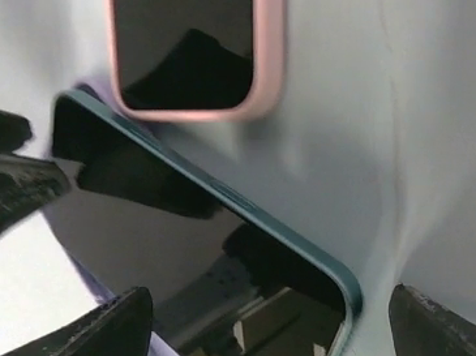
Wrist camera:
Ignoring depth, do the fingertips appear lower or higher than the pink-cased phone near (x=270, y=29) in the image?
In the image, the fingertips appear lower than the pink-cased phone near (x=270, y=29).
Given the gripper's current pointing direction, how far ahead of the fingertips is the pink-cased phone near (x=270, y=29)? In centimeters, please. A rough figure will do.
The gripper's remaining advance to be level with the pink-cased phone near (x=270, y=29) is 6 cm.
